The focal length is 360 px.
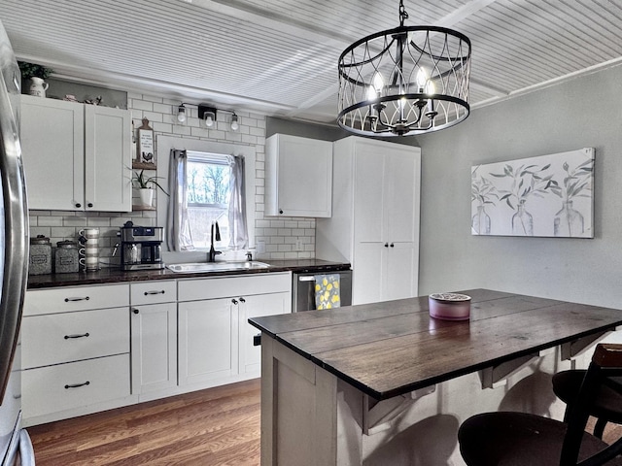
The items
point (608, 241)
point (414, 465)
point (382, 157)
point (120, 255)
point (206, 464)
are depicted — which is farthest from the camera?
point (382, 157)

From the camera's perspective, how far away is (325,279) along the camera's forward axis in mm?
3301

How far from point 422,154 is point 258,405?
302 cm

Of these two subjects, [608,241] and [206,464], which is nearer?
[206,464]

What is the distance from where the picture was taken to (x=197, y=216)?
343 cm

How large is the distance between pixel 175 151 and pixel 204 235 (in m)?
0.81

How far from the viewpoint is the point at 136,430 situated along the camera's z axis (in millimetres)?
2334

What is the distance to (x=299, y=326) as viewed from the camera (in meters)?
1.54

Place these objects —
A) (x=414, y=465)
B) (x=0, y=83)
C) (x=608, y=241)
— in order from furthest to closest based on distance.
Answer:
(x=608, y=241), (x=414, y=465), (x=0, y=83)

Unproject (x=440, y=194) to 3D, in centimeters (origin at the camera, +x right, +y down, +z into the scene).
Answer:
(137, -41, 383)

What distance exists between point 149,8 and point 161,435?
2500 millimetres

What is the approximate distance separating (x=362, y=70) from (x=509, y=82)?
1.25m

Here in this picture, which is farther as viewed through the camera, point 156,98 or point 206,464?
point 156,98

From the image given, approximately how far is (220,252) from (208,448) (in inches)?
68.6

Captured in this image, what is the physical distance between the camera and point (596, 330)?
1.56 meters

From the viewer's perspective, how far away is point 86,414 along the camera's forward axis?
8.12ft

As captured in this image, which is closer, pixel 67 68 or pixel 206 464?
pixel 206 464

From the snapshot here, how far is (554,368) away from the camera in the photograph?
204cm

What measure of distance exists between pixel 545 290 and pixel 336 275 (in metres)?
1.72

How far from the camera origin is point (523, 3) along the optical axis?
189 centimetres

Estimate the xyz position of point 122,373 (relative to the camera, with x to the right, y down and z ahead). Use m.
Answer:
(-1.32, 0.98, 2.53)

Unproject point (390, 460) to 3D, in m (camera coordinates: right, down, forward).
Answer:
(0.32, 0.92, 1.46)

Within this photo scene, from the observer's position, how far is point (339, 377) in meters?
1.08
